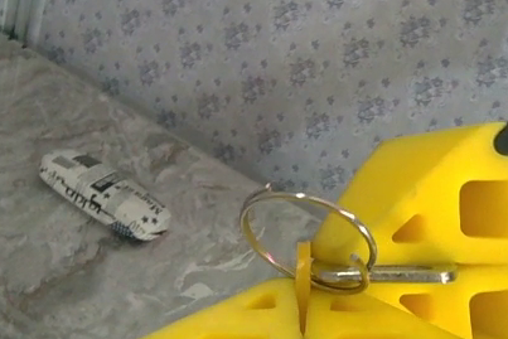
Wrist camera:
Picture this frame reflected across its horizontal center line. On which side of the keys near x=301, y=272, right or left, does the thin metal stem near x=409, y=275 land?
right

Rotate this picture by 180°. Which side is the thin metal stem near x=409, y=275 on relative to the keys near x=301, y=272, right or left?
left

